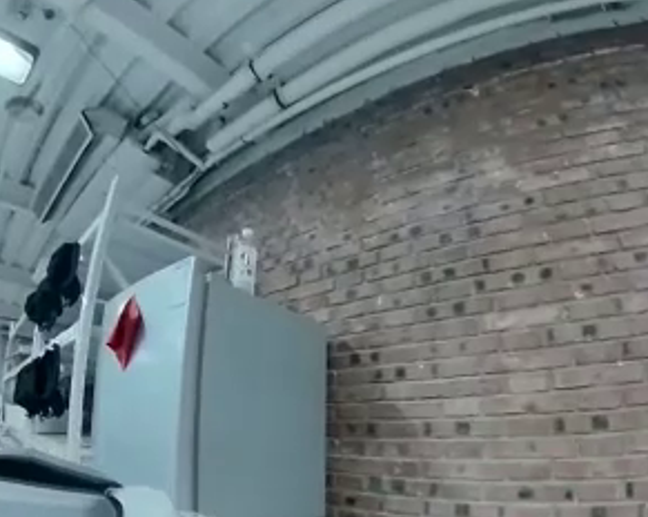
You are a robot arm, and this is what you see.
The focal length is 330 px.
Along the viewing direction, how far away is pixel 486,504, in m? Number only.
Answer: 0.656
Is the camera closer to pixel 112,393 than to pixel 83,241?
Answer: Yes.
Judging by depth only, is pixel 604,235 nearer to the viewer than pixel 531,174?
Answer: Yes.
